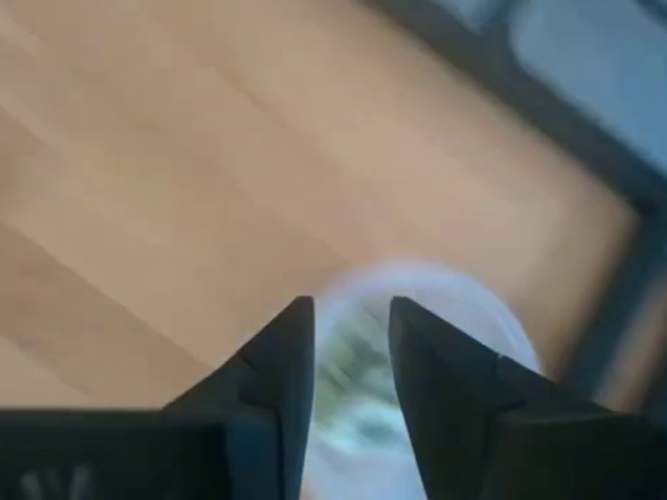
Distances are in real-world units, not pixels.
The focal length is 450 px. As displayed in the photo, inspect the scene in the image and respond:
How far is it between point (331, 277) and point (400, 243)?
47 millimetres

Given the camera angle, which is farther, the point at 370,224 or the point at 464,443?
the point at 370,224

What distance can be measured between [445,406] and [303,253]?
0.188 meters

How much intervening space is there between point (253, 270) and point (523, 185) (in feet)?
0.581

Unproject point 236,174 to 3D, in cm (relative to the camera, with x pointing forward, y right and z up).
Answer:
(25.3, -5.5, 4.3)

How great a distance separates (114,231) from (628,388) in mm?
319

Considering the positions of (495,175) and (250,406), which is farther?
(495,175)

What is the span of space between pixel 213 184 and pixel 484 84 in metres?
0.183

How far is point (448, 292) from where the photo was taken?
0.273m

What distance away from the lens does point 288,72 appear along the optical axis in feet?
0.873

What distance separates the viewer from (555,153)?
0.301 metres

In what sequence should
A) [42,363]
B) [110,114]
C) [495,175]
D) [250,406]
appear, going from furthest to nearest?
[495,175] → [110,114] → [42,363] → [250,406]

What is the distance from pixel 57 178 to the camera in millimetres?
230

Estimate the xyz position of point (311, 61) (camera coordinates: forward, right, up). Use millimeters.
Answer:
(270, -13, 113)

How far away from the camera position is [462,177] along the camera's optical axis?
0.932ft

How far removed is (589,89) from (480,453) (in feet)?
0.982

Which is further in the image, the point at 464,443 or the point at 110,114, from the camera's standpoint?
the point at 110,114

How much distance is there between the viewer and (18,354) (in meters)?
0.217

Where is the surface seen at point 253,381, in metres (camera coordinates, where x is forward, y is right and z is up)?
(0.064, -0.012, -0.019)

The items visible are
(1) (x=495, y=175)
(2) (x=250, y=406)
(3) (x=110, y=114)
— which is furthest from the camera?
(1) (x=495, y=175)

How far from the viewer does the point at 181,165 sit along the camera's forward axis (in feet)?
0.807

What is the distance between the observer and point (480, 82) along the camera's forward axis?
29.4cm

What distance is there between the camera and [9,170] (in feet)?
0.738
